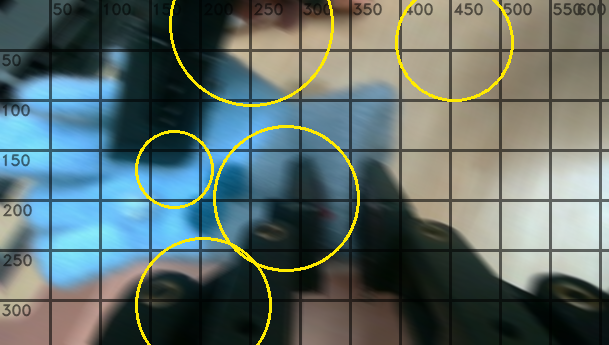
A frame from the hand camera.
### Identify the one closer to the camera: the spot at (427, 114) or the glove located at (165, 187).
Should be the glove located at (165, 187).

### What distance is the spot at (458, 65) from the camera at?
Its depth is about 27.1 centimetres.

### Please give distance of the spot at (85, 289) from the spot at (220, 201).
About 24.2 centimetres apart.

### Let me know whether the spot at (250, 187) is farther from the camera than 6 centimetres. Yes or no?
Yes

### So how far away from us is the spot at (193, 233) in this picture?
It's about 10.2 centimetres away.

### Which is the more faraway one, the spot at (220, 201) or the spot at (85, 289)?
The spot at (85, 289), it's more distant.

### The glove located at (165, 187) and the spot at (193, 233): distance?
It's about 2.3 centimetres.

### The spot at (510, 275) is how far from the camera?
I'd say 19.8 centimetres.

